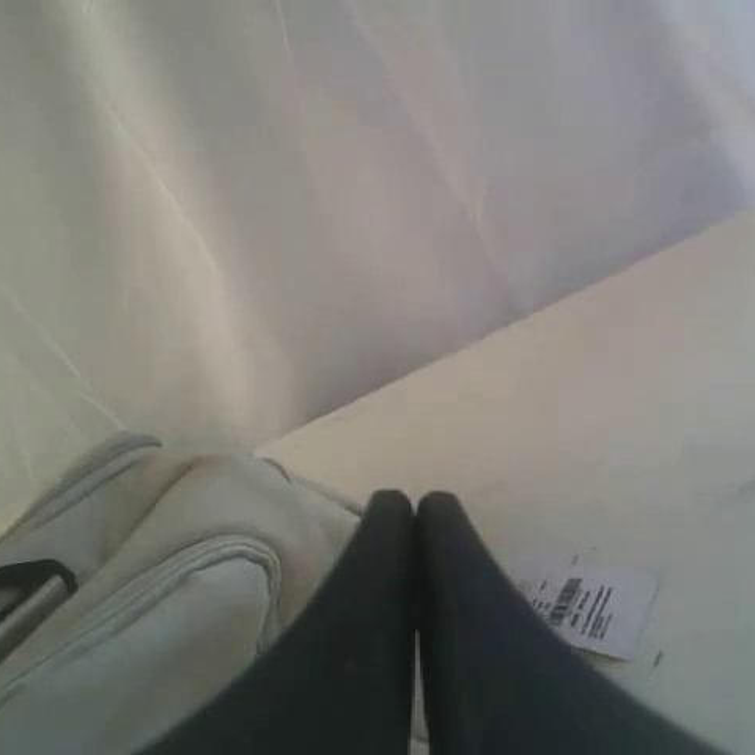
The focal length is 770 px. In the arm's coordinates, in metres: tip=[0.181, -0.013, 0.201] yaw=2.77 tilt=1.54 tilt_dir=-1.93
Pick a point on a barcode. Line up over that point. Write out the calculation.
Barcode: at (563, 598)
Spot straight below the gripper: below the image
Offset right in the image ≈ -0.023 m
Offset up in the image ≈ 0.225 m
Image right, in the arm's axes = (cos(yaw), sin(yaw)) = (cos(2.77), sin(2.77)) = (-0.932, 0.363)
Image up, in the arm's axes = (-sin(yaw), cos(yaw)) = (-0.363, -0.932)
Move = offset right × image right + offset up × image up = -0.023 × (-0.932, 0.363) + 0.225 × (-0.363, -0.932) = (-0.060, -0.218) m
Goal = tip + move = (0.181, -0.013) + (-0.060, -0.218) = (0.121, -0.231) m
Distance to move = √((-0.060)² + (-0.218)²) = 0.226 m
Already lined up (within 0.02 m)? 0.226 ≥ 0.02, so no
